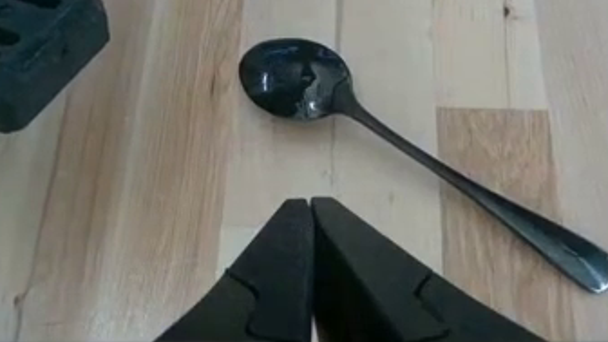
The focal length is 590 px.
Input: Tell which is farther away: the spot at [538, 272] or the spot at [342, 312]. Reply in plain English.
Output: The spot at [538, 272] lies farther out.
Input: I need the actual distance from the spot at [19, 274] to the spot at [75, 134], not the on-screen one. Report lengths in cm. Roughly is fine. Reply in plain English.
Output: My estimate is 6 cm.
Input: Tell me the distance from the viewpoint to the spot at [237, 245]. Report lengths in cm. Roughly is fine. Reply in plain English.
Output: Estimated at 24 cm.
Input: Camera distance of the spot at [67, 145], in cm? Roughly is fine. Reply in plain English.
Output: Looks like 25 cm.
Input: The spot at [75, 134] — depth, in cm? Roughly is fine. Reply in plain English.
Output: It's 25 cm away.
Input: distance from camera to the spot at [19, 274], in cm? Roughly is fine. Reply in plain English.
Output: The spot at [19, 274] sits about 24 cm away.
